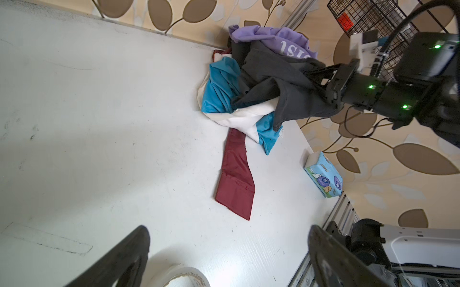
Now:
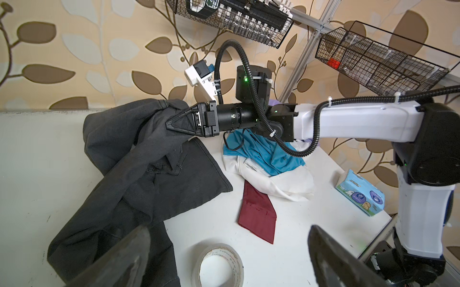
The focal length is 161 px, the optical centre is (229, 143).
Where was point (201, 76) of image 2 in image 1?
moved
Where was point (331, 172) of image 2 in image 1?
[302, 151]
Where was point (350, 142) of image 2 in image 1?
[324, 121]
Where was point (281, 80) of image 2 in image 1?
[272, 25]
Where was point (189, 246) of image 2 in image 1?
hidden
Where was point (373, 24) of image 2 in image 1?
out of view
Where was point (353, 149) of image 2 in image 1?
[325, 129]
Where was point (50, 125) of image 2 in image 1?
out of view
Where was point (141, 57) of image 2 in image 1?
out of view
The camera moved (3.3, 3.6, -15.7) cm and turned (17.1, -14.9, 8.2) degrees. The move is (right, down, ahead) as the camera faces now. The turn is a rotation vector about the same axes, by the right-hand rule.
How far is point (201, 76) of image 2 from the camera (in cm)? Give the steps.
Same point in image 1: it moved, so can't triangulate
Depth ~ 35.5 cm
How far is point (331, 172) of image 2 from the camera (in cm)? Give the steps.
Same point in image 1: (302, 151)
Lens distortion: small
Corrected for the turn = (302, 151) rotated by (-17.1, 14.9, -8.2) degrees = (372, 191)
Shift in x = 372 - 331 = 41 px
Pixels from centre = 372 - 229 = 143 px
Depth = (focal length * move right - pixels from centre * move ahead) / shift = (161 * 3.3 - 143 * (-15.7)) / 41 = (531.3 - (-2245.1)) / 41 = 2776.4 / 41 = 67.7 cm
